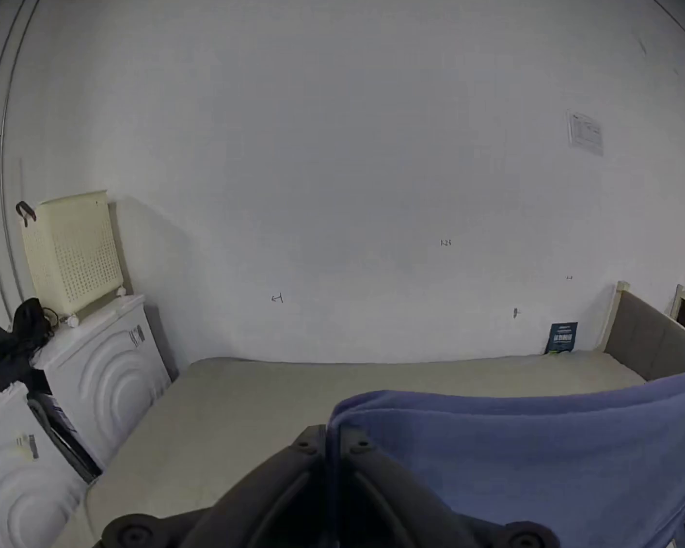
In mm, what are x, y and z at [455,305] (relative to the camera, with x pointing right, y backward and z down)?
(439, -1008, 112)

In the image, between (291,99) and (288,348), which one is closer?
(291,99)

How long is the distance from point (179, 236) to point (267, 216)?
408mm

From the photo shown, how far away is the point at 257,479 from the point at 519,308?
120.1 centimetres

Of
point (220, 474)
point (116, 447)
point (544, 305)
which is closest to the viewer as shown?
point (220, 474)

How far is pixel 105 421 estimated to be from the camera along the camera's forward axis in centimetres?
62.7

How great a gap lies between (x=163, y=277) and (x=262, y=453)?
0.890 m

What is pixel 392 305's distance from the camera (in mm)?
1027

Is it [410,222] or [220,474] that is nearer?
[220,474]

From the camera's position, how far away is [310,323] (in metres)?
1.072

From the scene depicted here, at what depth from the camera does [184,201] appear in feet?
3.196

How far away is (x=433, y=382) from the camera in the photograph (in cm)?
89.8

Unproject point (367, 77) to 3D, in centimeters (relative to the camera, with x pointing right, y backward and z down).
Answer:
(8.8, -81.3, -69.0)

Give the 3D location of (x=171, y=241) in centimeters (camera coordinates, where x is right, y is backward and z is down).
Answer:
(-72.2, -102.5, -15.9)

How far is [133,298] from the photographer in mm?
948

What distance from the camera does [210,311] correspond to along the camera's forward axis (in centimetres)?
109.9

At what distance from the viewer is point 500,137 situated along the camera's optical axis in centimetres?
82.5

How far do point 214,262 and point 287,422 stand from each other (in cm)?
68.2

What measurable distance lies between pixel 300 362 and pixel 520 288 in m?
0.974

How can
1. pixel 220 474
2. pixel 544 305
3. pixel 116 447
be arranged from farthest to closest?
pixel 544 305 → pixel 116 447 → pixel 220 474

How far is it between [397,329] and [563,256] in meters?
0.783

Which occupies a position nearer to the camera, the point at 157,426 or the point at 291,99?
the point at 157,426

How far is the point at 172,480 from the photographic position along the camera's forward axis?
494mm
